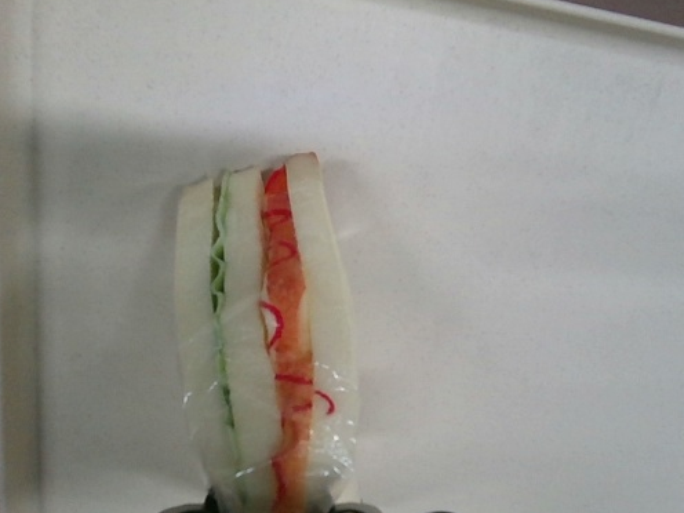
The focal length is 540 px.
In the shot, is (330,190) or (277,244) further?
(330,190)

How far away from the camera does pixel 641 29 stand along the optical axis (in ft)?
0.657

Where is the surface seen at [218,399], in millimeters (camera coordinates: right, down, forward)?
(-31, 36, 132)

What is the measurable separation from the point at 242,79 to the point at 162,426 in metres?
0.142

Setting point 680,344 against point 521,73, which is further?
point 680,344

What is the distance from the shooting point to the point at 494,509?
0.821 ft

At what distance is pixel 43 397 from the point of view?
0.211 m

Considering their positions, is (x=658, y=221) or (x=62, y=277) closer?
(x=62, y=277)

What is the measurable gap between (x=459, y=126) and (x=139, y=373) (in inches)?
6.21

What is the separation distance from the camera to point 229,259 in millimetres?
149

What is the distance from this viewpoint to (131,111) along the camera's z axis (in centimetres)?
18.9

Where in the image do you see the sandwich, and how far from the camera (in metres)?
(262, 357), 0.134 metres

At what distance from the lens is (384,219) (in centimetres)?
20.8

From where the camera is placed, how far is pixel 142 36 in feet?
0.601

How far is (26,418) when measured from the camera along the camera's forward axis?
0.212 m

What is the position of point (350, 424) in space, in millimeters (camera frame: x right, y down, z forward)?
(2, 41, 130)

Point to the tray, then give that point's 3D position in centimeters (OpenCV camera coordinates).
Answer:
(563,247), at (9.1, -0.4, 21.9)

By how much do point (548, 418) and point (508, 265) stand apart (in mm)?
78

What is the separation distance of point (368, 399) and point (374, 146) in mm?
105
